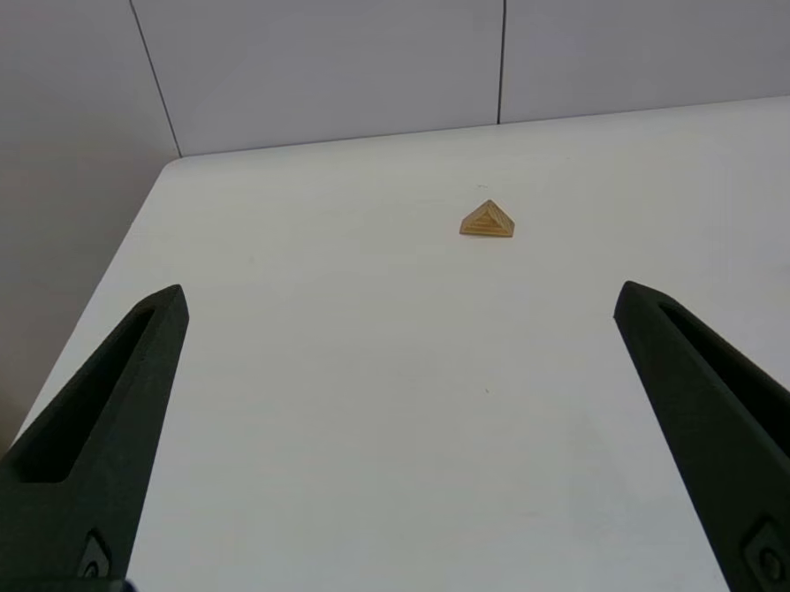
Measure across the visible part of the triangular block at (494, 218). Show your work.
True span ≈ 4.1 cm
Edge pixels: (466, 216), (511, 220)
Apparent span = sqrt((511 - 466)^2 + (220 - 216)^2) = 45 px
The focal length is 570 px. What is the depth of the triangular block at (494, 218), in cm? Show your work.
Depth = focal length * true span / apparent span = 570 * 4.1 / 45 = 51.9 cm
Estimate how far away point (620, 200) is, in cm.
54.7
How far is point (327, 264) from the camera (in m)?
0.510
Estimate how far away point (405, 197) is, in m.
0.589
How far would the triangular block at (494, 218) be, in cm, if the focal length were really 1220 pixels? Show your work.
Depth = focal length * true span / apparent span = 1220 * 4.1 / 45 = 111.2 cm
